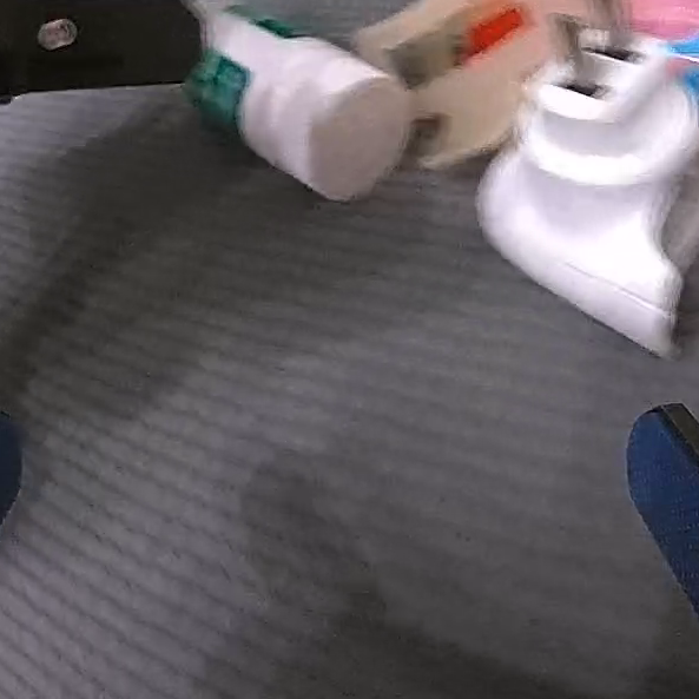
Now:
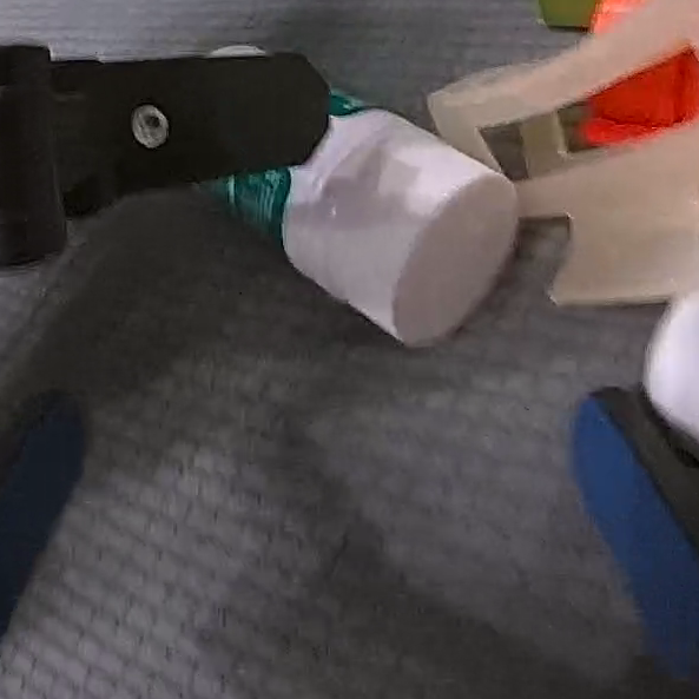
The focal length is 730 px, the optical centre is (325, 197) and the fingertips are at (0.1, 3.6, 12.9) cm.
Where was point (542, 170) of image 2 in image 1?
[426, 79]
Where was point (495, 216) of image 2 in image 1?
[388, 110]
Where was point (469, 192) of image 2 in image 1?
[363, 87]
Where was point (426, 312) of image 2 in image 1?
[339, 175]
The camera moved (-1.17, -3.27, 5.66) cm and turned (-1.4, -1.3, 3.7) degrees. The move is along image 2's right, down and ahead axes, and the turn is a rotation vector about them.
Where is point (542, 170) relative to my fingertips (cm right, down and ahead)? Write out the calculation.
In image 1: (426, 79)
Lens distortion: small
With the camera's turn undone = (426, 79) rotated by (1.4, 1.3, -3.7) degrees = (435, 53)
Shift in y = 53 - 170 = -117 px
Pixels from centre = 53 - 197 = -144 px
Depth = (focal length × move down - pixels from centre × move ahead) / shift = (730 × (-3.27) - (-144) × 5.66) / (-117) = (-2387.1 - (-815.04)) / (-117) = -1572.06 / (-117) = 13.4 cm
Right of the camera = (x - centre x) × depth / focal length = (542 - 325) × 13.4 / 730 = 4.0 cm
Down from the camera = (y - centre y) × depth / focal length = (170 - 197) × 13.4 / 730 = -0.5 cm
From the fingertips = (right, down, depth) - fingertips = (4.0, -0.5, 13.4) - (0.1, 3.6, 12.9) = (3.9, -4.1, 0.5) cm
Between the fingers? no
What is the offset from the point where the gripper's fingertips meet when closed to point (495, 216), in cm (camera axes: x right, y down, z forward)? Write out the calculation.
In image 1: (388, 110)
Lens distortion: small
With the camera's turn undone = (388, 110) rotated by (1.4, 1.3, -3.7) degrees = (399, 87)
Shift in y = 87 - 216 = -129 px
Pixels from centre = 87 - 197 = -110 px
Depth = (focal length × move down - pixels from centre × move ahead) / shift = (730 × (-3.27) - (-110) × 5.66) / (-129) = (-2387.1 - (-622.6)) / (-129) = -1764.5 / (-129) = 13.7 cm
Right of the camera = (x - centre x) × depth / focal length = (495 - 325) × 13.7 / 730 = 3.2 cm
Down from the camera = (y - centre y) × depth / focal length = (216 - 197) × 13.7 / 730 = 0.4 cm
From the fingertips = (right, down, depth) - fingertips = (3.2, 0.4, 13.7) - (0.1, 3.6, 12.9) = (3.1, -3.2, 0.8) cm
Between the fingers? no
